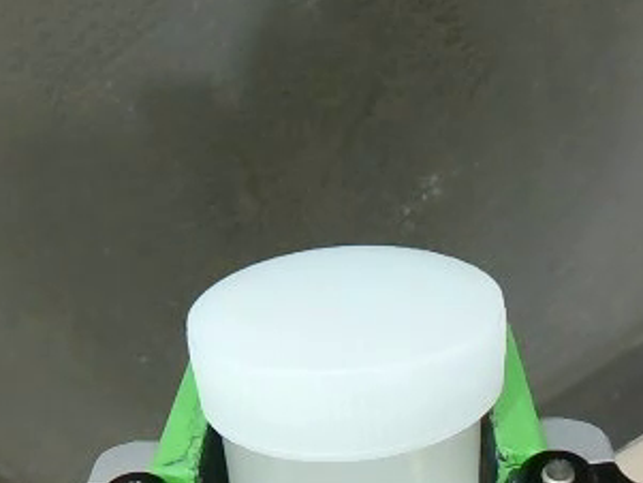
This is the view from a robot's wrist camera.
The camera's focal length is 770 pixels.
camera distance: the surface at (265, 321) less than the surface at (505, 238)? Yes or no?
yes

how far away is the surface at (67, 302) from the camera in this shot
Approximately 27 centimeters.

how far between the surface at (150, 127) and the surface at (505, 238)
It comes to 12 centimeters.

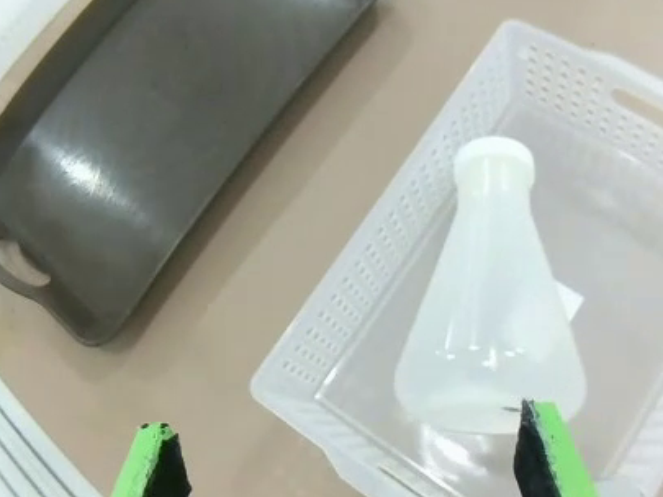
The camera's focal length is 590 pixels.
camera distance: the surface at (639, 427) less than the surface at (257, 15)? Yes or no?
yes

how far away is the surface at (310, 455) from the camera in this shot
Approximately 37 centimeters.

how far between the surface at (310, 455) and the surface at (639, 427)
It comes to 21 centimeters.

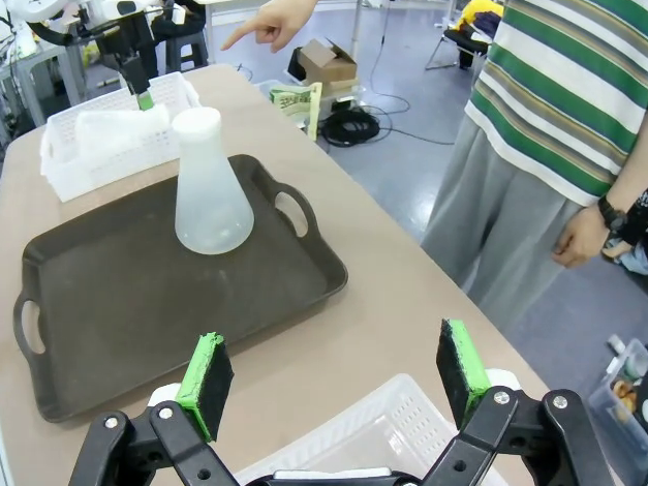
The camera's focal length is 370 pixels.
camera distance: the surface at (69, 284) less than the surface at (436, 44)? Yes or no?
yes

how far away is the surface at (356, 291) from the camera in this shot
Approximately 45 centimeters.

how far between the surface at (436, 44) and the surface at (356, 291)
It comes to 391 centimeters.

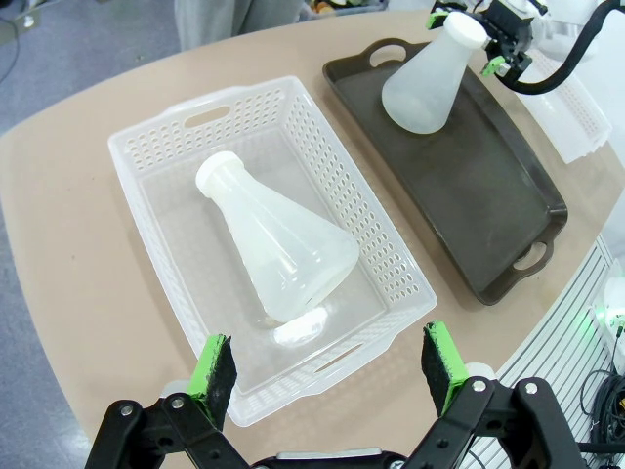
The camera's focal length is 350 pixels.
camera distance: the surface at (503, 260) less than the surface at (281, 282)? Yes or no?
no

how far away is the surface at (448, 289) from the camera in this shot
Approximately 41 centimeters.

how far between the surface at (149, 53) and the surface at (510, 139)
It comes to 164 centimeters.

